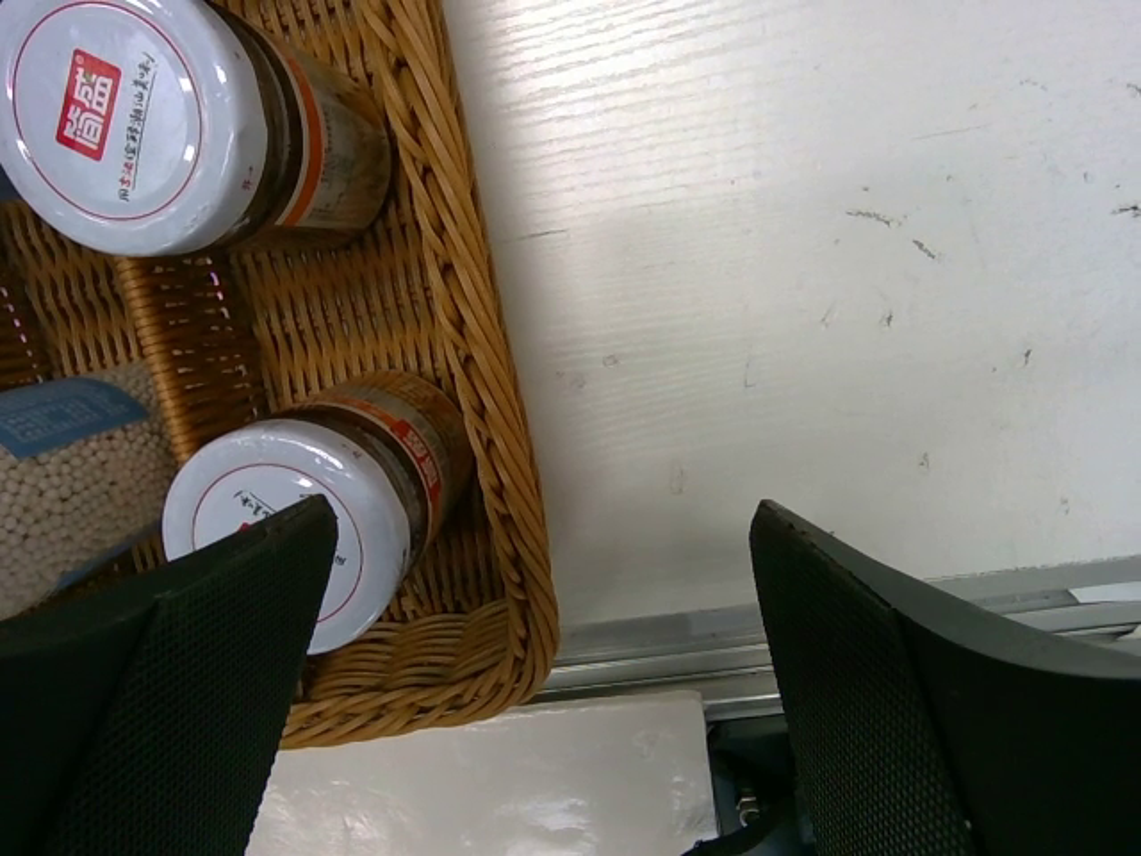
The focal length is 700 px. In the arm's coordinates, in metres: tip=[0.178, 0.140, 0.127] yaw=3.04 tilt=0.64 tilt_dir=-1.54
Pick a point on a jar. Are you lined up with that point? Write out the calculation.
Jar: at (378, 444)
Where the gripper would land if lowered vertically: (586, 405)
Offset right in the picture ≈ -0.049 m
Offset up in the picture ≈ 0.006 m (measured parallel to the ground, though from here the point appears below the landing spot)
Picture right, in the arm's axes = (cos(yaw), sin(yaw)) = (cos(3.04), sin(3.04)) = (-0.995, 0.101)
Picture up, in the arm's axes = (-sin(yaw), cos(yaw)) = (-0.101, -0.995)
Move = offset right · picture right + offset up · picture up = -0.049 · (-0.995, 0.101) + 0.006 · (-0.101, -0.995) = (0.048, -0.011) m
Goal = tip + move = (0.178, 0.140) + (0.048, -0.011) = (0.226, 0.129) m
Length of the move = √(0.048² + (-0.011)²) = 0.049 m
Lined up (within 0.02 m)? 0.049 ≥ 0.02, so no
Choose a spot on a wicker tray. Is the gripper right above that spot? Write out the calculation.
Wicker tray: at (239, 334)
Where the gripper would land if lowered vertically: (586, 405)
Offset right in the picture ≈ -0.126 m
Offset up in the picture ≈ 0.026 m
Picture right, in the arm's axes = (cos(yaw), sin(yaw)) = (cos(3.04), sin(3.04)) = (-0.995, 0.101)
Picture up, in the arm's axes = (-sin(yaw), cos(yaw)) = (-0.101, -0.995)
Move = offset right · picture right + offset up · picture up = -0.126 · (-0.995, 0.101) + 0.026 · (-0.101, -0.995) = (0.123, -0.039) m
Goal = tip + move = (0.178, 0.140) + (0.123, -0.039) = (0.301, 0.101) m
Length of the move = √(0.123² + (-0.039)²) = 0.129 m
Lined up (within 0.02 m)? 0.129 ≥ 0.02, so no
